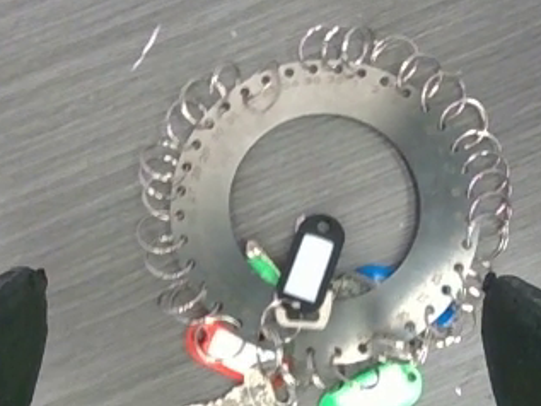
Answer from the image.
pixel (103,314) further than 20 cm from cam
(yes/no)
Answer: Yes.
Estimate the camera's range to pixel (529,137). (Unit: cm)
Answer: Roughly 34.4 cm.
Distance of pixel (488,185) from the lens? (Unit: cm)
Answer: Roughly 34.1 cm.
